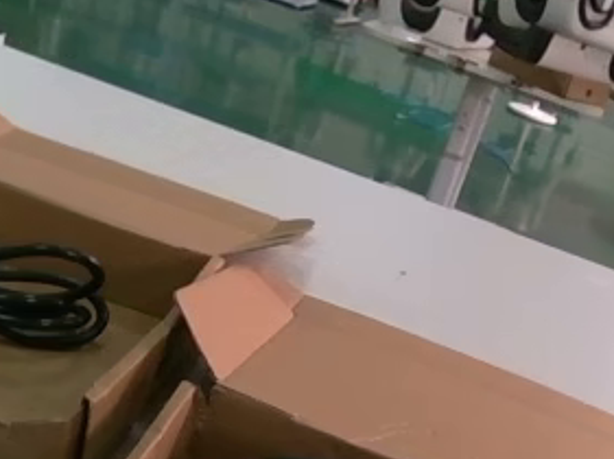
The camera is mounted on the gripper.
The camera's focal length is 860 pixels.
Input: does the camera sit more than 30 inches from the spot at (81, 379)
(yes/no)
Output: No
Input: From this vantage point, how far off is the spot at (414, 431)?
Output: 15.9 inches
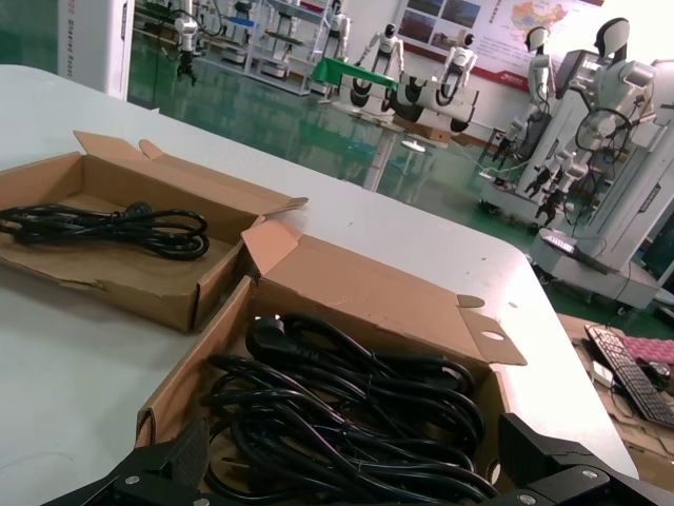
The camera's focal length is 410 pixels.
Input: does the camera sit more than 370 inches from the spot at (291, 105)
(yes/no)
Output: No
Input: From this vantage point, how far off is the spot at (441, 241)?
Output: 28.1 inches
